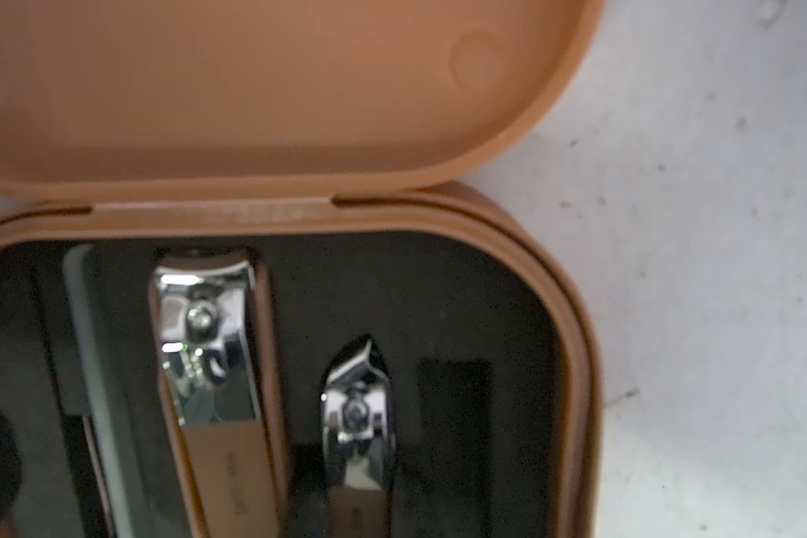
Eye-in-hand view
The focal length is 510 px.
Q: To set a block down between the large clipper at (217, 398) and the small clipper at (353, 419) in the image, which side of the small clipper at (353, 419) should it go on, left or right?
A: left
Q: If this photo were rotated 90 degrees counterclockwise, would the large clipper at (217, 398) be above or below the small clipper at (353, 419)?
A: below
